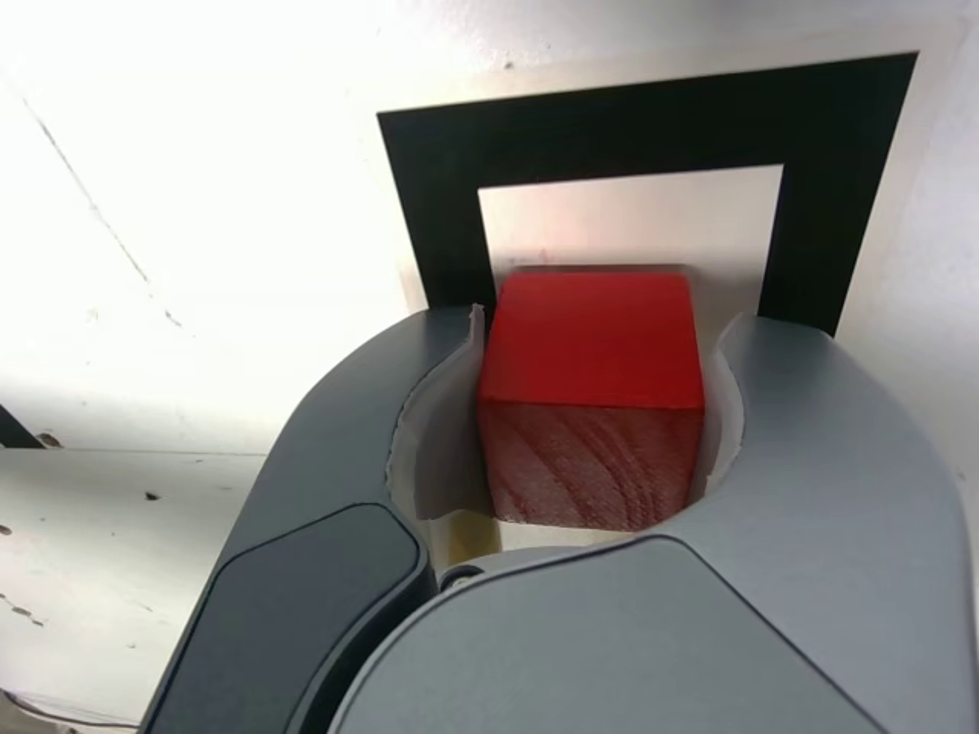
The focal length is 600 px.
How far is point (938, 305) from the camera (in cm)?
13.1
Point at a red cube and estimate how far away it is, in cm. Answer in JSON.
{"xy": [589, 398], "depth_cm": 10.6}
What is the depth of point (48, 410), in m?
0.21
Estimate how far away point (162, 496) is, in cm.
24.0
